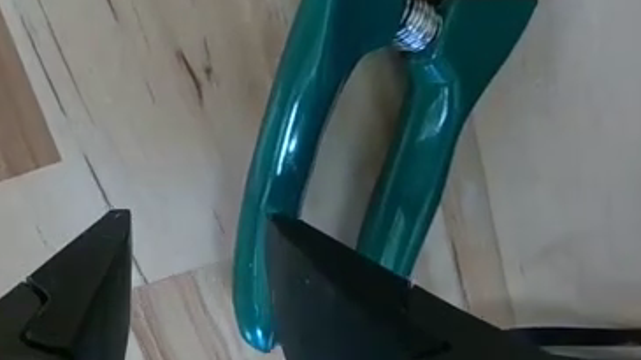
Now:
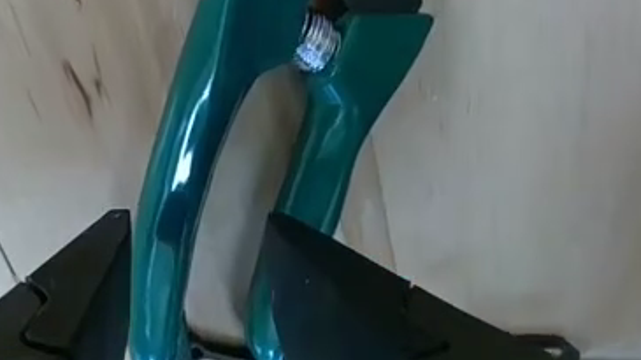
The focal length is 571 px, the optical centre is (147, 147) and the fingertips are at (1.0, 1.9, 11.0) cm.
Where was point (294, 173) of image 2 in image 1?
[394, 154]
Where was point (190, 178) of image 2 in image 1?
[298, 152]
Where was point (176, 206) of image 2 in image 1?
[283, 185]
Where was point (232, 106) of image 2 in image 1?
[336, 88]
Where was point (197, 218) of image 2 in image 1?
[301, 198]
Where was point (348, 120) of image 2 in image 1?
[450, 98]
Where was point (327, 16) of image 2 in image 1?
[429, 0]
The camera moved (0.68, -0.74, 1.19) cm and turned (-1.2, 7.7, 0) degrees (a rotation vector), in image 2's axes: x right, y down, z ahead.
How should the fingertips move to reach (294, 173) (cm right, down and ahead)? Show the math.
Match in image 1: (394, 154)
Lens distortion: small
Corrected for the turn = (394, 154) rotated by (1.2, -7.7, 0) degrees = (307, 142)
Shift in y = 142 - 173 = -31 px
Pixels from centre = 142 - 147 = -5 px
Depth = (focal length * move down - pixels from centre * move ahead) / shift = (571 * (-0.74) - (-5) * 1.19) / (-31) = (-422.54 - (-5.95)) / (-31) = -416.59 / (-31) = 13.4 cm
Right of the camera = (x - centre x) * depth / focal length = (294 - 147) * 13.4 / 571 = 3.4 cm
Down from the camera = (y - centre y) * depth / focal length = (173 - 147) * 13.4 / 571 = 0.6 cm
From the fingertips = (right, down, depth) - fingertips = (3.4, 0.6, 13.4) - (1.0, 1.9, 11.0) = (2.4, -1.3, 2.4) cm
Would closing now pinch that exact spot? no
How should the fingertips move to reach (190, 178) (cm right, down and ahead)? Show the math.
Match in image 1: (298, 152)
Lens distortion: small
Corrected for the turn = (298, 152) rotated by (1.2, -7.7, 0) degrees = (218, 140)
Shift in y = 140 - 178 = -38 px
Pixels from centre = 140 - 147 = -7 px
Depth = (focal length * move down - pixels from centre * move ahead) / shift = (571 * (-0.74) - (-7) * 1.19) / (-38) = (-422.54 - (-8.33)) / (-38) = -414.21 / (-38) = 10.9 cm
Right of the camera = (x - centre x) * depth / focal length = (190 - 147) * 10.9 / 571 = 0.8 cm
Down from the camera = (y - centre y) * depth / focal length = (178 - 147) * 10.9 / 571 = 0.6 cm
From the fingertips = (right, down, depth) - fingertips = (0.8, 0.6, 10.9) - (1.0, 1.9, 11.0) = (-0.2, -1.3, -0.1) cm
Would closing now pinch that exact spot? maybe
